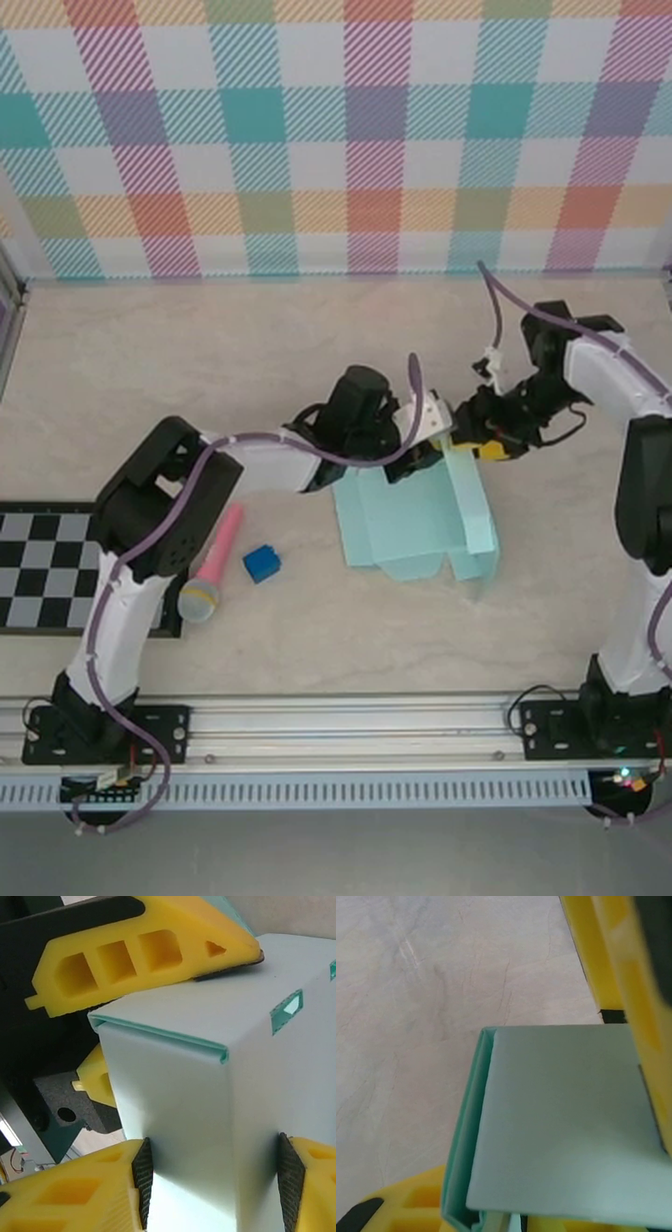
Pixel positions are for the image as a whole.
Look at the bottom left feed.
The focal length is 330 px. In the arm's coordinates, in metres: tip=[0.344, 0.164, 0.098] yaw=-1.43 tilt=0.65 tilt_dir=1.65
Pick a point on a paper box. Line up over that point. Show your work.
Paper box: pixel (222, 1106)
Spot straight below the gripper: (215, 1155)
Gap right in the picture ≈ 0.010 m
Gap up in the picture ≈ 0.027 m
Picture right, in the arm's axes = (cos(yaw), sin(yaw)) = (cos(-1.43), sin(-1.43)) = (0.140, -0.990)
Picture up, in the arm's axes = (-sin(yaw), cos(yaw)) = (0.990, 0.140)
Move = gap right × picture right + gap up × picture up = 0.010 × (0.140, -0.990) + 0.027 × (0.990, 0.140) = (0.028, -0.006) m
New position = tip + move = (0.344, 0.164) + (0.028, -0.006) = (0.372, 0.158) m
Length of the move = √(0.028² + (-0.006)²) = 0.029 m
Lined up before the move (within 0.02 m)? 0.029 ≥ 0.02, so no
